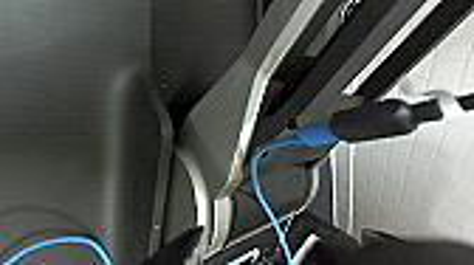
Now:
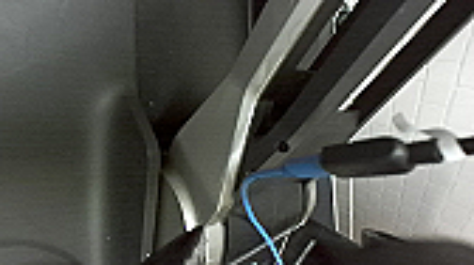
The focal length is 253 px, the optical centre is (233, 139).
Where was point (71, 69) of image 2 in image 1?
[92, 46]
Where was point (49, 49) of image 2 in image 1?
[72, 26]
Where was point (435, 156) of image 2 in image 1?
[436, 114]
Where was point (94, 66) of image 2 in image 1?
[113, 45]
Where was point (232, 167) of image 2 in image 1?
[244, 141]
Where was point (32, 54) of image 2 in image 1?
[57, 31]
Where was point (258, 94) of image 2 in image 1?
[269, 74]
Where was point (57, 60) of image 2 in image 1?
[79, 37]
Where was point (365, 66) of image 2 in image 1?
[373, 47]
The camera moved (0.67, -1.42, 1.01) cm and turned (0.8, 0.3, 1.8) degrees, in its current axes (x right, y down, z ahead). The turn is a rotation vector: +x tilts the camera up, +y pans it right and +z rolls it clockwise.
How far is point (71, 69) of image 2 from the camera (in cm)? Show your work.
Match in image 1: (92, 46)
Lens distortion: small
Corrected for the turn = (92, 46) rotated by (-0.8, -0.3, -1.8) degrees = (88, 54)
Shift in x = 88 - 71 = 17 px
Pixels from centre = 88 - 233 = -145 px
Depth = (focal length × move right - pixels from centre × move ahead) / shift = (253 × 0.67 - (-145) × 1.01) / 17 = (169.51 - (-146.45)) / 17 = 315.96 / 17 = 18.6 cm
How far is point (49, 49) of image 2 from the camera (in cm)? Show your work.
Match in image 1: (72, 26)
Lens distortion: small
Corrected for the turn = (72, 26) rotated by (-0.8, -0.3, -1.8) degrees = (68, 35)
Shift in x = 68 - 49 = 19 px
Pixels from centre = 68 - 233 = -165 px
Depth = (focal length × move right - pixels from centre × move ahead) / shift = (253 × 0.67 - (-165) × 1.01) / 19 = (169.51 - (-166.65)) / 19 = 336.16 / 19 = 17.7 cm
